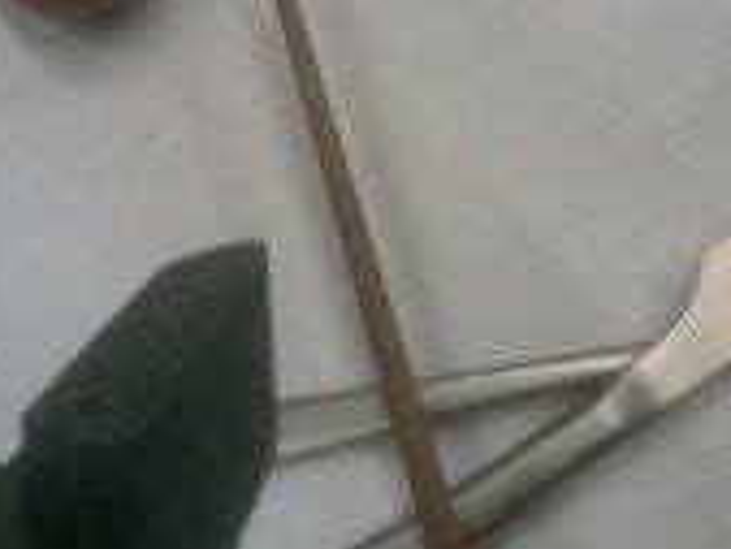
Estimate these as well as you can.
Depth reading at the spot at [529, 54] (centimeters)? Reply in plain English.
The camera sees the spot at [529, 54] at a depth of 21.7 cm.
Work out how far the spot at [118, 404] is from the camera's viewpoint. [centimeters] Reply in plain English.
The distance between the camera and the spot at [118, 404] comes out to 7.3 cm.
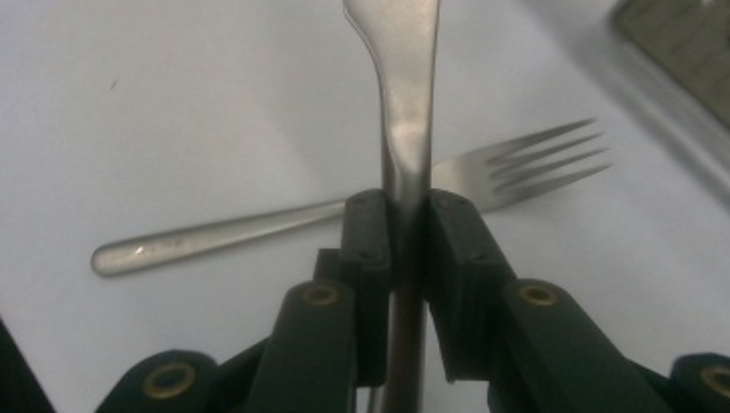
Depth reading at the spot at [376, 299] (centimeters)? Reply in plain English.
The camera sees the spot at [376, 299] at a depth of 7.2 cm.
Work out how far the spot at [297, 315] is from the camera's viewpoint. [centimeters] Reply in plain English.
The distance between the camera and the spot at [297, 315] comes out to 6.4 cm.
